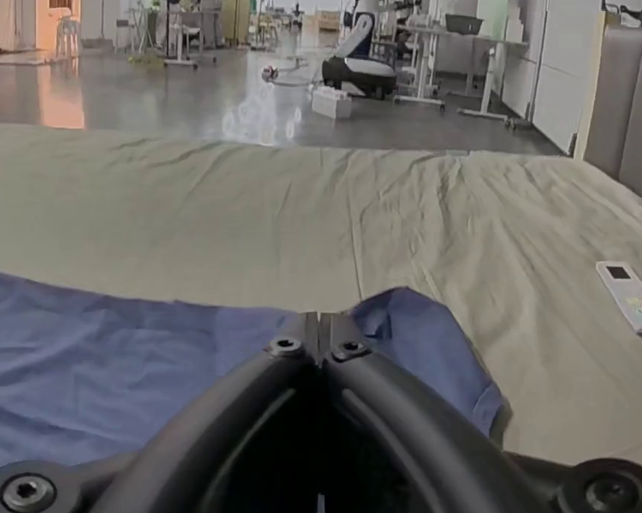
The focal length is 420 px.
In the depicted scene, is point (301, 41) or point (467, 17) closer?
point (467, 17)

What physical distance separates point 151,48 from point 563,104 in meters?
5.721

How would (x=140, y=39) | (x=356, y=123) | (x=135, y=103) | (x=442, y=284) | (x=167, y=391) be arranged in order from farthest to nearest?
(x=140, y=39) → (x=135, y=103) → (x=356, y=123) → (x=442, y=284) → (x=167, y=391)

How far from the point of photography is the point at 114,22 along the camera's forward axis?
18.506ft

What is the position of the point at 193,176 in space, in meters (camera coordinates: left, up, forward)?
(0.227, 0.135, 0.721)

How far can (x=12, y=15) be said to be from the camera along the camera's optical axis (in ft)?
17.279

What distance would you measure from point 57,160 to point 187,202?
0.341m

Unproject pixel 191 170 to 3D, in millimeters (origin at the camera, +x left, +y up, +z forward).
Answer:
(239, 151, 748)

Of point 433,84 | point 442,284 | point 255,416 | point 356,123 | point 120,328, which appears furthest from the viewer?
point 433,84

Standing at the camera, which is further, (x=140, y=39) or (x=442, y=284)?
(x=140, y=39)

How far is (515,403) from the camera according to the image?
344 millimetres

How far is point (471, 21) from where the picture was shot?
309.8cm

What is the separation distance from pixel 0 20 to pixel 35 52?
1.053m

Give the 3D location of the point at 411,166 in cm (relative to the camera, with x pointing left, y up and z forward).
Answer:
(-18.5, 17.9, 83.7)

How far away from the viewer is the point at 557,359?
384mm

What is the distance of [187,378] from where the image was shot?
13.76 inches

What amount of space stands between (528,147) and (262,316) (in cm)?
294.3

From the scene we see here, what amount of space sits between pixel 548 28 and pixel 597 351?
3.212 m

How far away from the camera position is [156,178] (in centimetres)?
69.6

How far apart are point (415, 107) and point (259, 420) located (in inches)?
152.75

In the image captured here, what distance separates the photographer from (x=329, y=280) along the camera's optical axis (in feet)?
1.622

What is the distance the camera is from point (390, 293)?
0.439 meters

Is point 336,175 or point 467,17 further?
point 467,17
